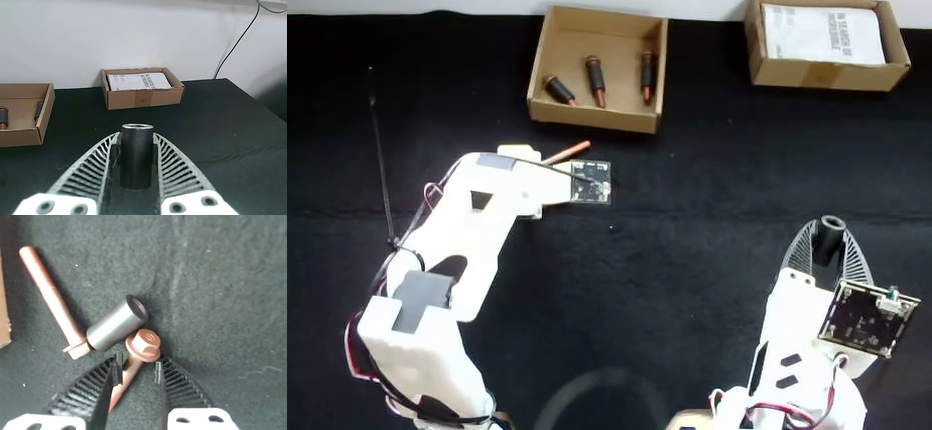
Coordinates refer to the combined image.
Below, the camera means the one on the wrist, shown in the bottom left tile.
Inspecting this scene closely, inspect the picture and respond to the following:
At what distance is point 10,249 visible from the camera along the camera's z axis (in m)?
0.136

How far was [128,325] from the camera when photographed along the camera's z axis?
113 mm

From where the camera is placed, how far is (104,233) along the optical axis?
4.26 inches

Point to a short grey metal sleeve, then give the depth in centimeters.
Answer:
[114,326], 11.5 centimeters

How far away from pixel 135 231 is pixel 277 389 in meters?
0.109

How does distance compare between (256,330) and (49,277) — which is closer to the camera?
(256,330)

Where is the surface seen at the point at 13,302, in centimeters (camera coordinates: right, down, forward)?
(-9.4, -1.3, 15.4)

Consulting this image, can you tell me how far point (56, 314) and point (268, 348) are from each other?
0.120 meters

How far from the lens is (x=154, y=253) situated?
0.337 feet

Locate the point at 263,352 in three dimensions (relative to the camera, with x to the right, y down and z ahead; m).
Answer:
(0.061, 0.016, 0.101)

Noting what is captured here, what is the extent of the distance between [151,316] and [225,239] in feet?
0.173

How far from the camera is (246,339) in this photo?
0.102 meters

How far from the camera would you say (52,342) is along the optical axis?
15.6cm

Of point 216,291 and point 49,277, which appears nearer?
point 216,291

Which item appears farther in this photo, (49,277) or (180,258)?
(49,277)

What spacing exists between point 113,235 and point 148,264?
0.024 metres

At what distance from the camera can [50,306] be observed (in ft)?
0.428

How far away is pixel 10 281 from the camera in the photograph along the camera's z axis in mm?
147
